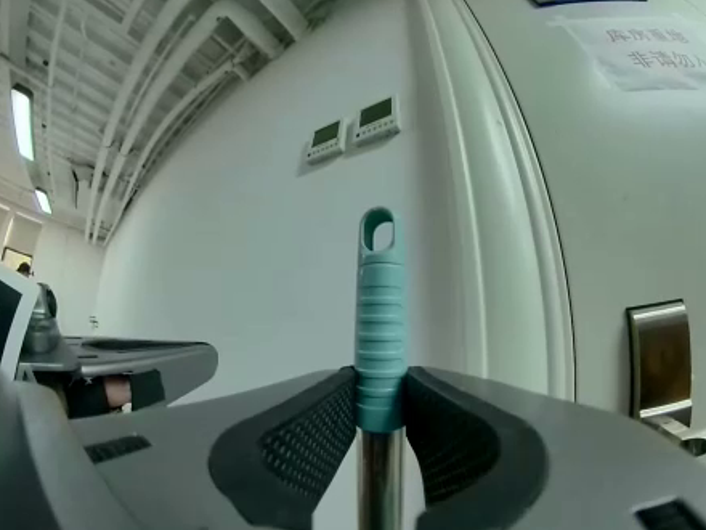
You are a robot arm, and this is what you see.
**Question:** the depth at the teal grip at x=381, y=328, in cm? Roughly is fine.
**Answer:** 10

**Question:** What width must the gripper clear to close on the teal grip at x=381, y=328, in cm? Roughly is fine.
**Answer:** 2

